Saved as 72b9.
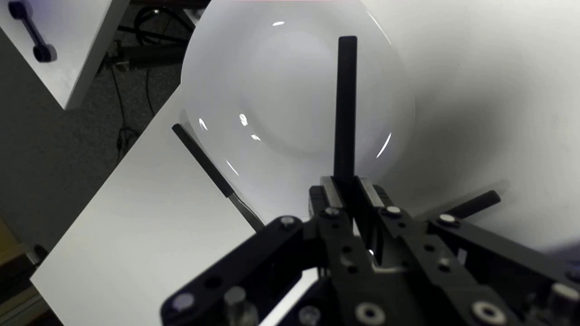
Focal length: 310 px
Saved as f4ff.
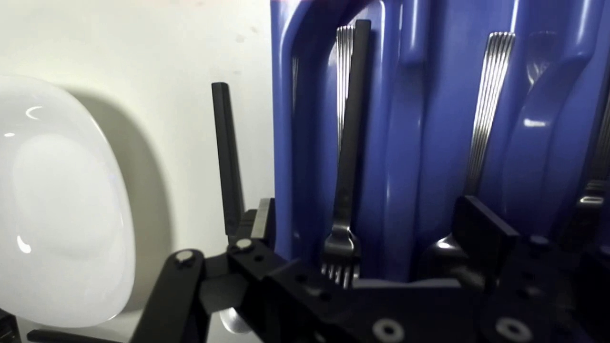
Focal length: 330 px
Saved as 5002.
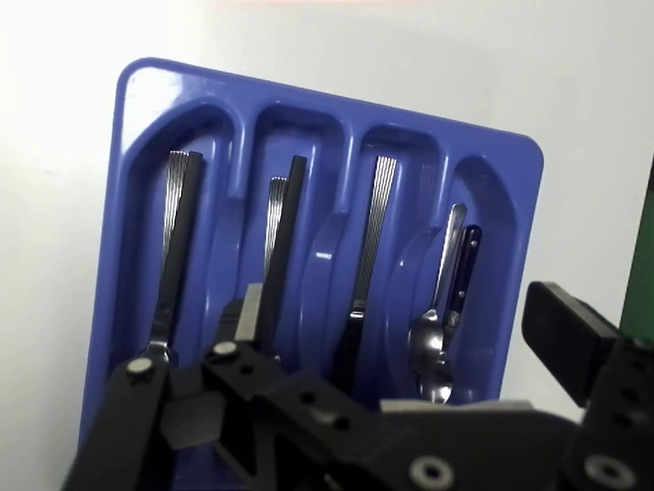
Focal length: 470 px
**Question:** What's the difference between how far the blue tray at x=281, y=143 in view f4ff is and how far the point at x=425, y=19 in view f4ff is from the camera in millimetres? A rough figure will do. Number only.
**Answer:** 29

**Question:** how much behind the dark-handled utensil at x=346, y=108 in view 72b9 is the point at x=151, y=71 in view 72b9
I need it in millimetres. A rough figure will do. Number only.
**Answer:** 1202

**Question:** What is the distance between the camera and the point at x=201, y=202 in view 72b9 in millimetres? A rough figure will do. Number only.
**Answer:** 430

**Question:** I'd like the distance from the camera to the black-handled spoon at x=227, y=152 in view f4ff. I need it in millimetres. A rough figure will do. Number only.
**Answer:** 238

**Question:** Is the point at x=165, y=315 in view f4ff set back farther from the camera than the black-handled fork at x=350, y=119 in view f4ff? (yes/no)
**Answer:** no

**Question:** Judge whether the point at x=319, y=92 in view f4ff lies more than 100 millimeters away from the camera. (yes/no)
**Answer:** yes

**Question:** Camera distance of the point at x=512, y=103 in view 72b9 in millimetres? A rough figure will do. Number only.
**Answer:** 227

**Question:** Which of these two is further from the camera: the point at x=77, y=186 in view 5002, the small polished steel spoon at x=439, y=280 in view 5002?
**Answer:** small polished steel spoon at x=439, y=280 in view 5002

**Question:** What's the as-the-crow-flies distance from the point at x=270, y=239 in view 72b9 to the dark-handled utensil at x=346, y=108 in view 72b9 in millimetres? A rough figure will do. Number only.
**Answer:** 86

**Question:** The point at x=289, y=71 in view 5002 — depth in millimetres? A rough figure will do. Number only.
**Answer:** 322

